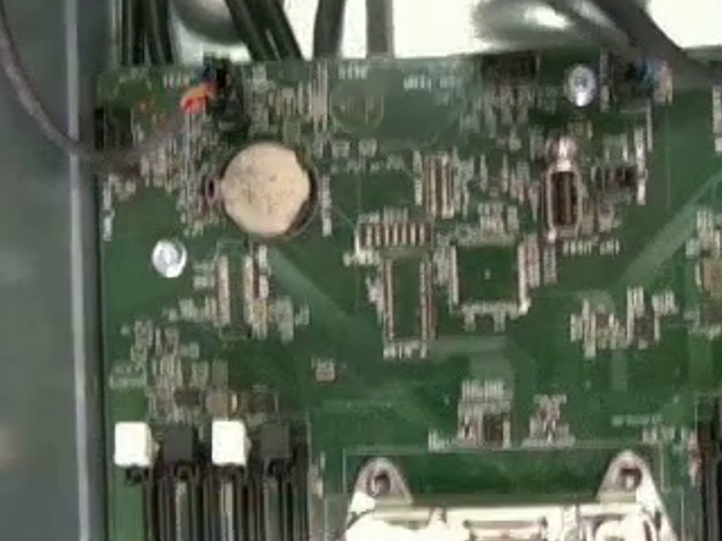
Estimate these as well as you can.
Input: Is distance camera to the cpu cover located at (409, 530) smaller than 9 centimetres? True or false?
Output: False
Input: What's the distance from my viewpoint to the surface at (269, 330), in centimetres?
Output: 20.6 centimetres
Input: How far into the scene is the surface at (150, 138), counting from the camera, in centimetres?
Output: 20.8 centimetres
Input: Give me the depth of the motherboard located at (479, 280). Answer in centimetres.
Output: 20.0 centimetres
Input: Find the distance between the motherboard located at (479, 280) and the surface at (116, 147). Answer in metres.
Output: 0.085 metres
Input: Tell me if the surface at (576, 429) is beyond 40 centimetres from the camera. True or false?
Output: False
